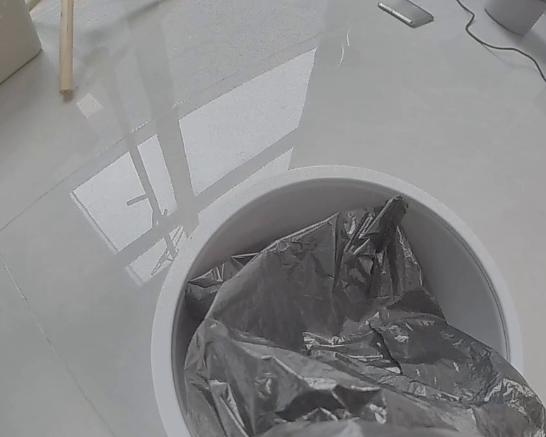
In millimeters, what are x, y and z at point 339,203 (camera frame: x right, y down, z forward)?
(41, -10, 205)

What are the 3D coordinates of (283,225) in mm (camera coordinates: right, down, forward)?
(6, 4, 201)

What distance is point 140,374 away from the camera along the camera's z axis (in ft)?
1.15

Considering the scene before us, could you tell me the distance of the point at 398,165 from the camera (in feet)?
1.86

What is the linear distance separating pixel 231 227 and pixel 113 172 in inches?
15.29

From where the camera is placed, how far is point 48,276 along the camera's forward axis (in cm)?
39.4

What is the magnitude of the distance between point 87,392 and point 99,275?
159 millimetres

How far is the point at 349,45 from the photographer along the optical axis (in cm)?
72.4

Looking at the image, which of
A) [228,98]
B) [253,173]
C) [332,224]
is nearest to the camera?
[332,224]

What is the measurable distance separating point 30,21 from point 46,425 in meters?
0.79

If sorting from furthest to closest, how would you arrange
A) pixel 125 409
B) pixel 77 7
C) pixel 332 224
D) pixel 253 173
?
pixel 77 7 > pixel 253 173 > pixel 125 409 > pixel 332 224

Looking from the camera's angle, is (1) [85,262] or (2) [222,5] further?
(2) [222,5]

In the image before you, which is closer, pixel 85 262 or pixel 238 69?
pixel 85 262

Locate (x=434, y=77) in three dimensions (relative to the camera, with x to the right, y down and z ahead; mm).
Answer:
(369, -330, 720)

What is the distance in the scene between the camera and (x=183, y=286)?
0.16 m

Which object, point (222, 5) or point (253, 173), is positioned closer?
point (253, 173)

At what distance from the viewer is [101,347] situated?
360 millimetres

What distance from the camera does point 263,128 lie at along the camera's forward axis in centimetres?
56.4

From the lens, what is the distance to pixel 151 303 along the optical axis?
0.40m

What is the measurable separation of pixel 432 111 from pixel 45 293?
0.77 m

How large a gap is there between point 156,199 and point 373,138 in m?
0.38

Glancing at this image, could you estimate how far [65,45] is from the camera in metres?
0.55

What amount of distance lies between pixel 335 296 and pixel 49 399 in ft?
1.26
